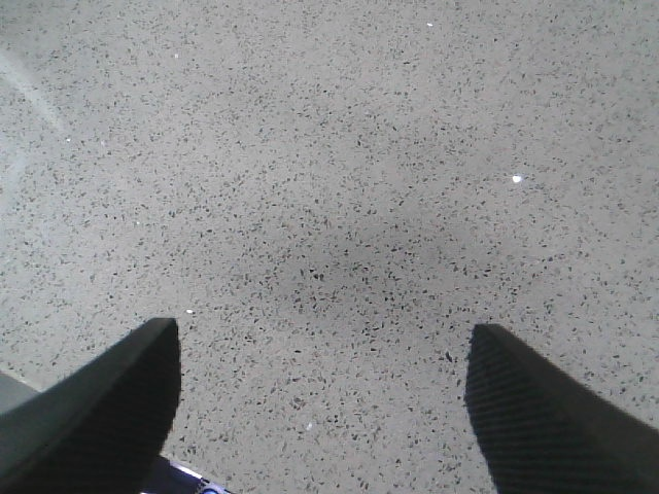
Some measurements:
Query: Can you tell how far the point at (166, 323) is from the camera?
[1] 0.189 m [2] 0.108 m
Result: [2]
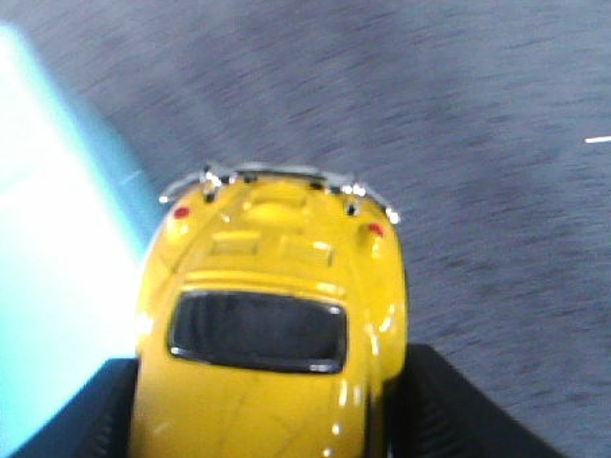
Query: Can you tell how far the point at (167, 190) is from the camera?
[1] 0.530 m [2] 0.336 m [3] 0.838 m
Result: [2]
